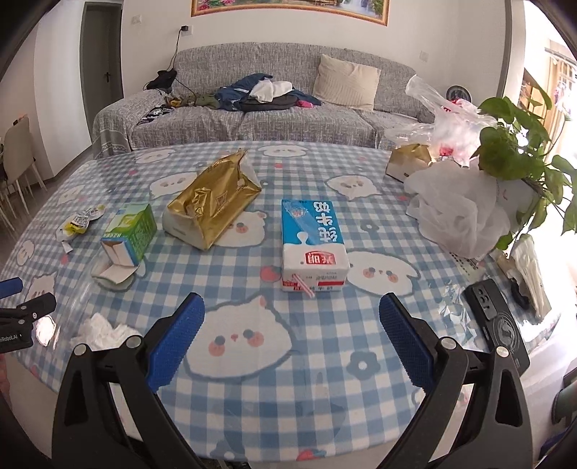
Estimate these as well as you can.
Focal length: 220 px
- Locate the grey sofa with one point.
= (264, 125)
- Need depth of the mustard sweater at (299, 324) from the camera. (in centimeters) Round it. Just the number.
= Mustard sweater not found.
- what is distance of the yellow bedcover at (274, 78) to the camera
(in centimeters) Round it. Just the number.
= Not in this picture.
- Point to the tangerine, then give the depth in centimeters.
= Not in the image.
